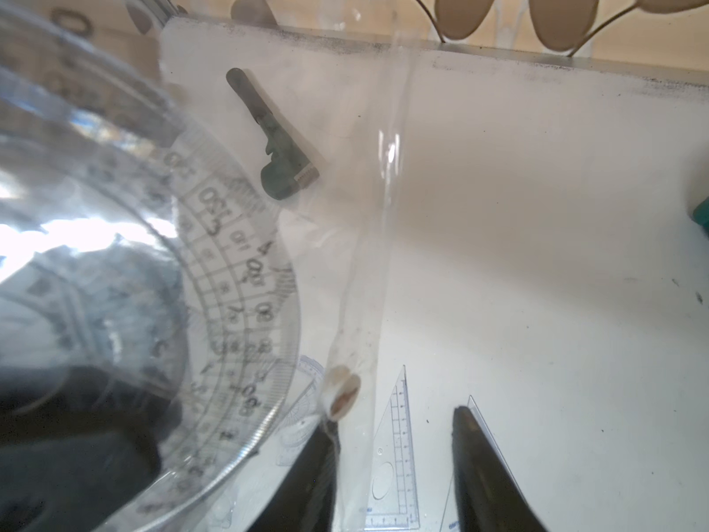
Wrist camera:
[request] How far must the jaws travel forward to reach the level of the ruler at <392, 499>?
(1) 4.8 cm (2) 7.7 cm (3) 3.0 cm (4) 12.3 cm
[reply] (2) 7.7 cm
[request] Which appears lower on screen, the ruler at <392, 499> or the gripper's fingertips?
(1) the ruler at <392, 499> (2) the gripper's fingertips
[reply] (1) the ruler at <392, 499>
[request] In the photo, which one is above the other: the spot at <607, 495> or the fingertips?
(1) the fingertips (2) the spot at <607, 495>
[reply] (1) the fingertips
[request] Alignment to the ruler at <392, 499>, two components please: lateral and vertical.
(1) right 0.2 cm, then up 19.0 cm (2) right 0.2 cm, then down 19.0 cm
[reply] (2) right 0.2 cm, then down 19.0 cm
